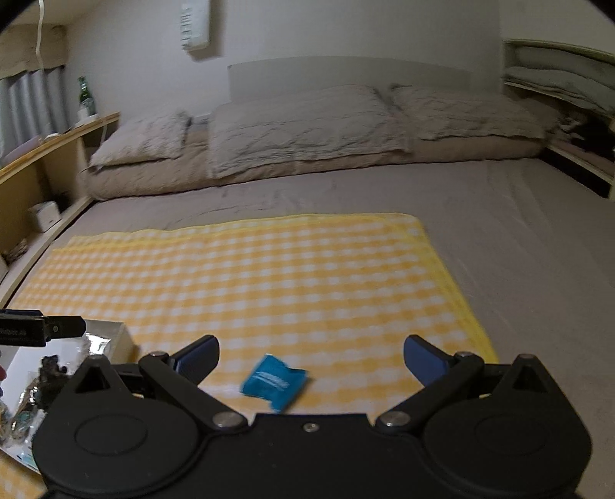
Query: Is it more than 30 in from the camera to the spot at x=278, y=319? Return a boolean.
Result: False
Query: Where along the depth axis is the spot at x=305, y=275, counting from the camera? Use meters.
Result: 0.50 m
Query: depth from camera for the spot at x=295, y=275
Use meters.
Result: 0.50 m
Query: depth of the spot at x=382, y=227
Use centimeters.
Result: 60 cm
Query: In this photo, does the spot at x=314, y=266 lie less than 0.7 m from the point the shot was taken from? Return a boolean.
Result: True
